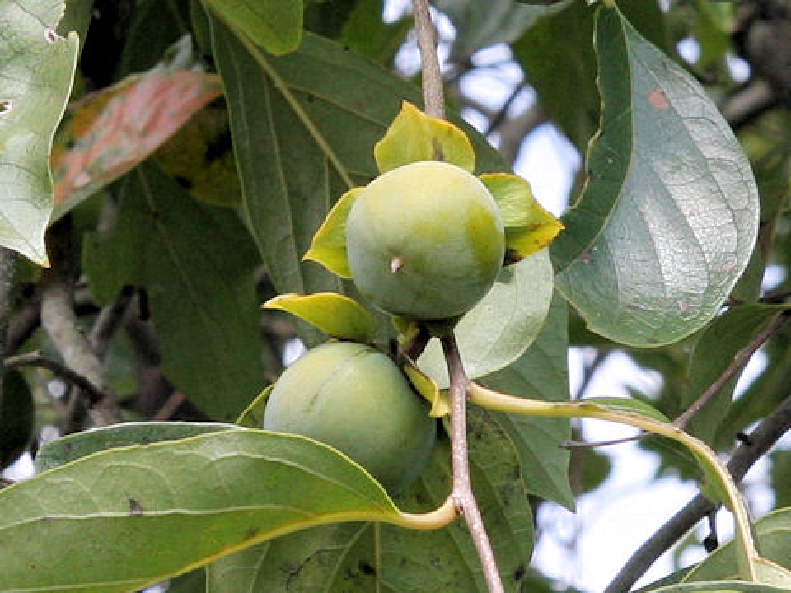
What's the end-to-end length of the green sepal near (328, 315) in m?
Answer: 0.027 m
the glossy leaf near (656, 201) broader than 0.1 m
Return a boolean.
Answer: false
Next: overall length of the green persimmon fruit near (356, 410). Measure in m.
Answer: 0.040 m
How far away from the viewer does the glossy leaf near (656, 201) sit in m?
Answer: 0.607 m
